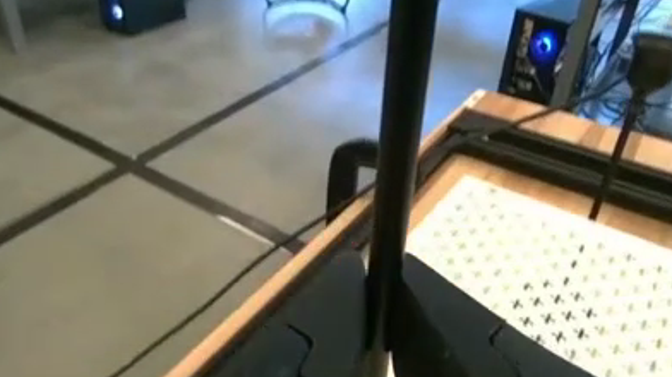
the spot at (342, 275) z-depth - 3.7 in
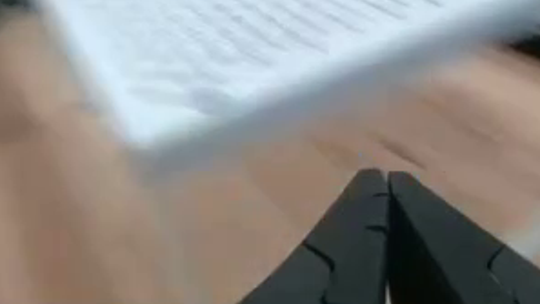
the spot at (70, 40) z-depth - 8.3 in
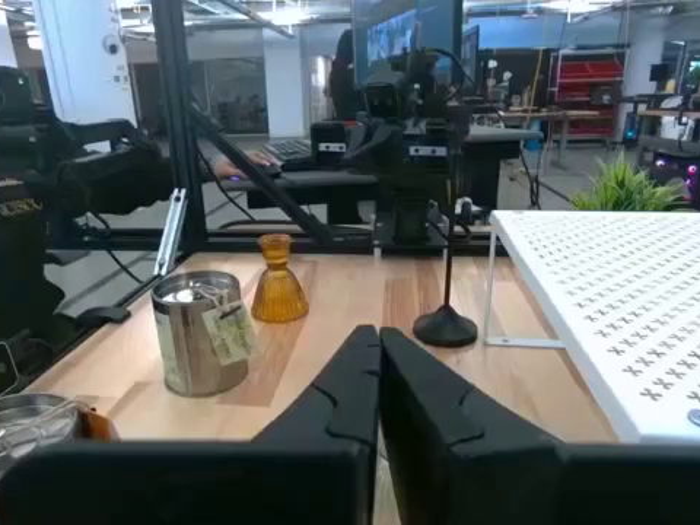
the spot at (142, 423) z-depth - 14.6 in
